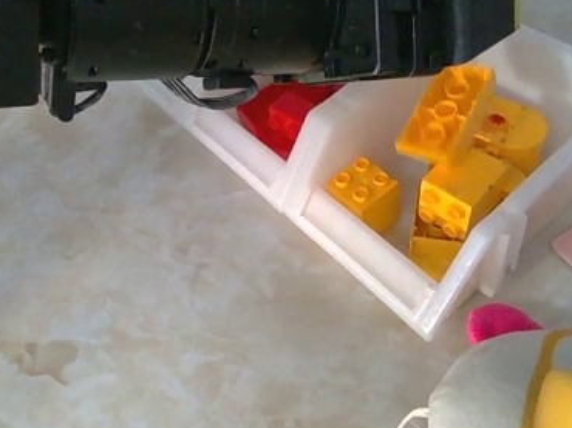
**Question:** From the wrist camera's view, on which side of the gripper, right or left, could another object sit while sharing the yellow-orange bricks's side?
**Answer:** right

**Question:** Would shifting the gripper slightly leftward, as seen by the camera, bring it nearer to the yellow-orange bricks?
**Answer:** no

